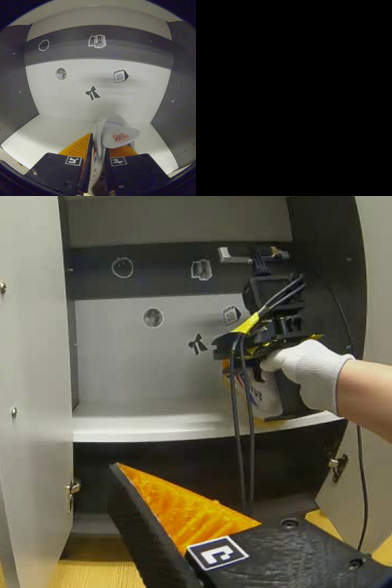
Report the depth value at the point at (65, 461). Measure in inches. Leave out the unit.
=> 14.3
Has the point at (34, 422) got more than 20 inches of space between it and the camera?
=> Nope
From the camera, how far is the point at (171, 203)? Measure in inches. Leave out the unit.
=> 21.0
